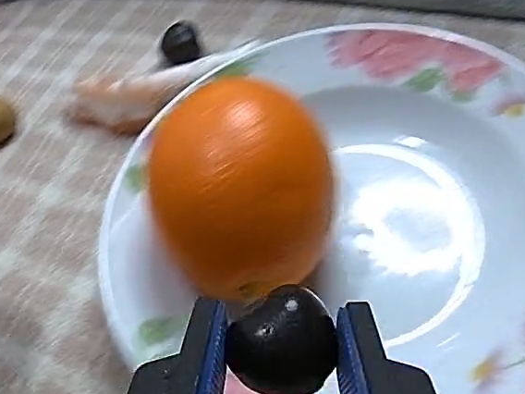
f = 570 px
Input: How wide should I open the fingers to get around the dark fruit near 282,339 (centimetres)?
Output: 2.3 centimetres.
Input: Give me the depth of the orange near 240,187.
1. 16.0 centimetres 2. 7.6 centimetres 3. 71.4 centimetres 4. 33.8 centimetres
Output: 1. 16.0 centimetres
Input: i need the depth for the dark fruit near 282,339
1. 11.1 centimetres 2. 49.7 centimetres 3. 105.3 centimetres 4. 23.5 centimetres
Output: 1. 11.1 centimetres
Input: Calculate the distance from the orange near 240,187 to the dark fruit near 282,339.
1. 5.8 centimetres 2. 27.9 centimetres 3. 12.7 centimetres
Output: 1. 5.8 centimetres
